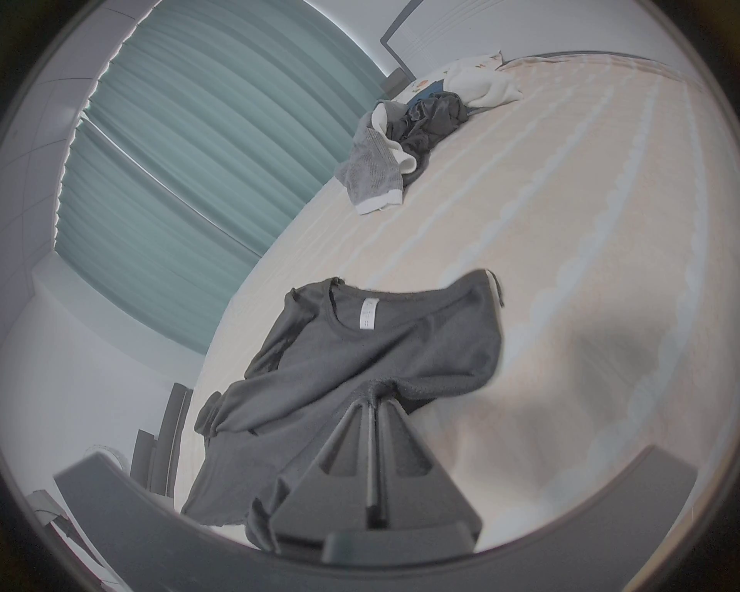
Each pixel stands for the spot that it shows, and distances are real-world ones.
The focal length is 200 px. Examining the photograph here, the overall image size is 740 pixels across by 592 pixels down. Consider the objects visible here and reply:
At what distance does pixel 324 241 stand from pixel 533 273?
0.397 meters

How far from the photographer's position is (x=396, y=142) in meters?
0.291

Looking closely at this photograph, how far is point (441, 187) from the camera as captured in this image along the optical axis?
9.43 inches

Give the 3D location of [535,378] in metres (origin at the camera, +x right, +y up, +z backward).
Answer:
(0.090, -0.044, -0.084)

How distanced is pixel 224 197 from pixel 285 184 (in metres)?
0.499

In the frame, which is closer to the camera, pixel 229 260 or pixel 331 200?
pixel 331 200

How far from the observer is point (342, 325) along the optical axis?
0.218 m

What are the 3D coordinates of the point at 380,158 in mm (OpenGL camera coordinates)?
(19, 223, -283)

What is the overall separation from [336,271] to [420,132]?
0.317 meters

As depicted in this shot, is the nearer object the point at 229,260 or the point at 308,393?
the point at 308,393

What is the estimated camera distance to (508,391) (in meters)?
0.090

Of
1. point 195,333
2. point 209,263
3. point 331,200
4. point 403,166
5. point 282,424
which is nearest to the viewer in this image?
point 282,424

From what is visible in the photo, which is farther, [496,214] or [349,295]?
[349,295]

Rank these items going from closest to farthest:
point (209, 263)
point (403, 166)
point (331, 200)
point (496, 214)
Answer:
1. point (496, 214)
2. point (403, 166)
3. point (331, 200)
4. point (209, 263)

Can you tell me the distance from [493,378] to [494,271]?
0.077 metres

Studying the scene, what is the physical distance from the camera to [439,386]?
0.103m

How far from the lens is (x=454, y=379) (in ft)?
0.344

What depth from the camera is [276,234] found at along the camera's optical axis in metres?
1.521

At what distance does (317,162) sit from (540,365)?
1.646 meters

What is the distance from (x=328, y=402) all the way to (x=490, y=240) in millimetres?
197

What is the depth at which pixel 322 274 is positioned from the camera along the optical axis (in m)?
0.337

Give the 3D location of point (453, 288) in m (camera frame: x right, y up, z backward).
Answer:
(0.058, 0.006, -0.130)

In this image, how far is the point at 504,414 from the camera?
0.085 m
